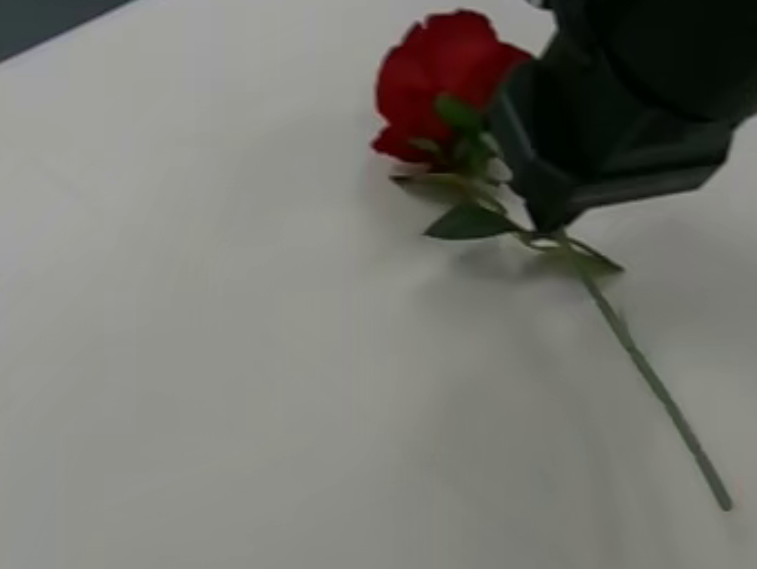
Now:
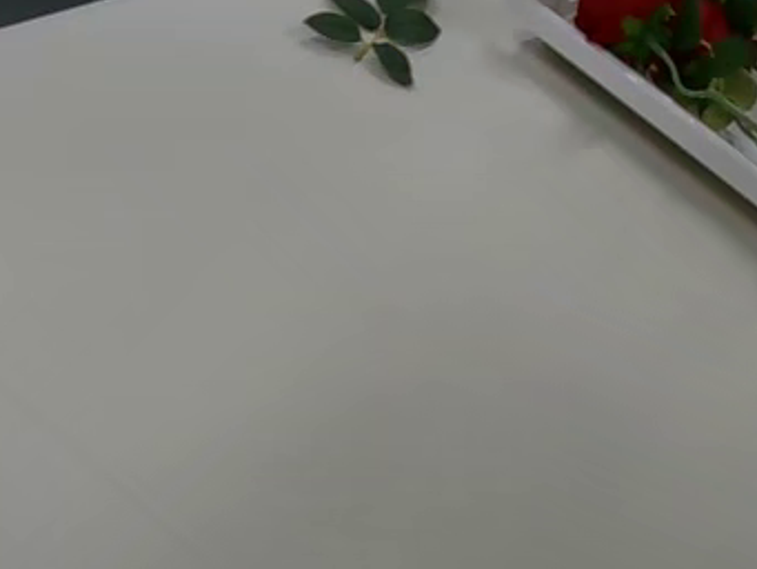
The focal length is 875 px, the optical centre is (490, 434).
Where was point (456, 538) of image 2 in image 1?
[661, 434]
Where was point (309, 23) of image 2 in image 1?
out of view
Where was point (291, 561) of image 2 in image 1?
[507, 460]
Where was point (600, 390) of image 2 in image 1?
out of view
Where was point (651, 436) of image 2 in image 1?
out of view
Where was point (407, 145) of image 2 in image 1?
hidden
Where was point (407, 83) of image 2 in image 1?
out of view
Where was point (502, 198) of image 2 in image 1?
hidden
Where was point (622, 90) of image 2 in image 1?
out of view
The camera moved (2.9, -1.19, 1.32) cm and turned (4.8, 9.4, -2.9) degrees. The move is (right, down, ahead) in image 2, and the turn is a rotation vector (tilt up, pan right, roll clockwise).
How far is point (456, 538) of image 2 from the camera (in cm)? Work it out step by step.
In image 1: (661, 434)
Lens distortion: small
Without the rotation = (661, 434) rotated by (-4.8, -9.4, 2.9) degrees = (514, 512)
Disparity in x = 514 − 456 = 58 px
Pixels from centre = 514 − 490 = 24 px
Depth = (focal length × move right − pixels from centre × move ahead) / disparity = (875 × 2.9 − 24 × 1.32) / 58 = (2537.5 − 31.68) / 58 = 2505.82 / 58 = 43.2 cm
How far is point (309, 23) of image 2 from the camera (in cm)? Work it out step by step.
In image 1: out of view, so can't triangulate
Estimated depth ≈ 64.6 cm
